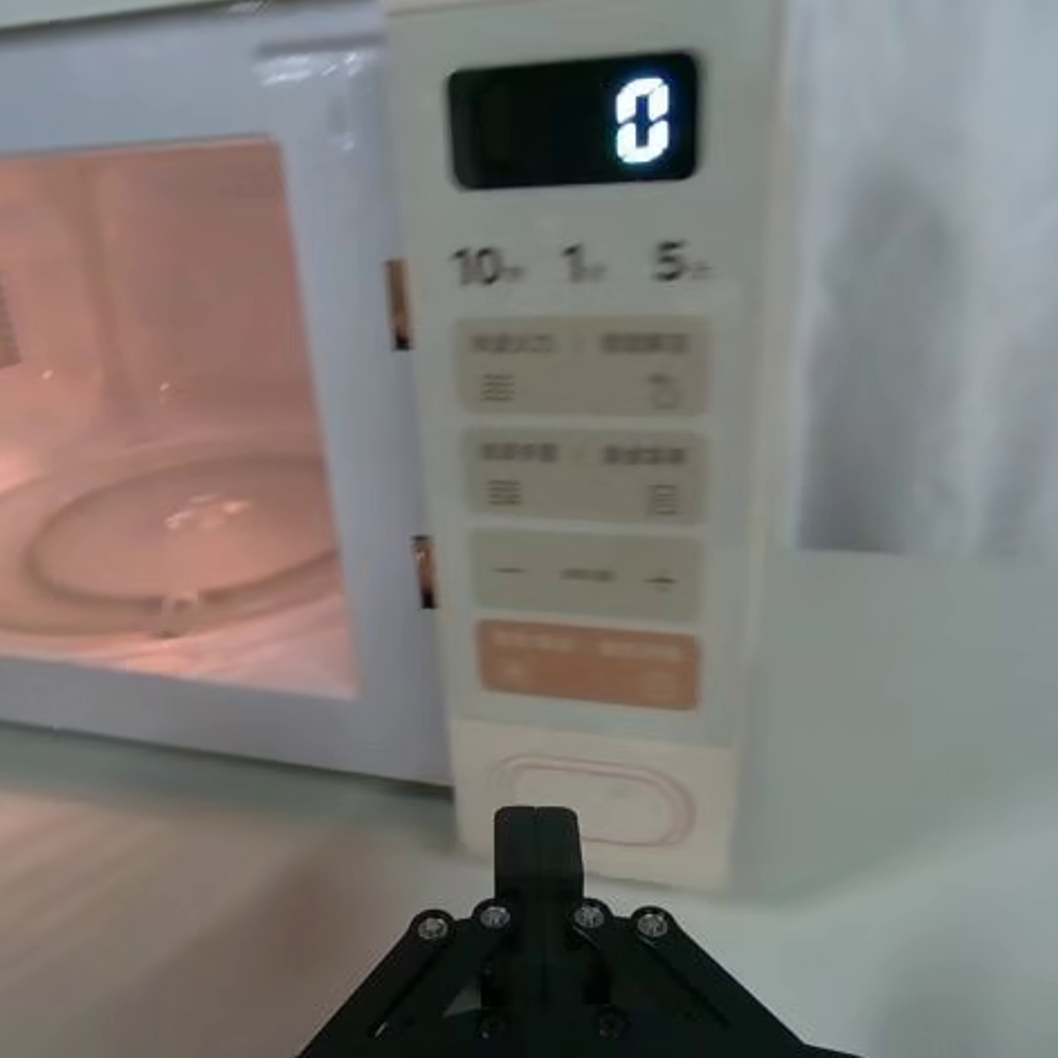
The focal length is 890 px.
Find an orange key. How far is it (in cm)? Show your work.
Pixel: (587, 666)
Opposite edges: (477, 653), (696, 674)
Size in the image = √((696 − 477)² + (674 − 653)²) = 220 px
Actual size ≈ 5.8 cm
Depth = focal length × actual size / size in the image = 890 × 5.8 / 220 = 23.5 cm
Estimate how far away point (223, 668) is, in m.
0.319
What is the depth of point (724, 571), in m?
0.211
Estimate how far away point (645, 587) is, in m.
0.218
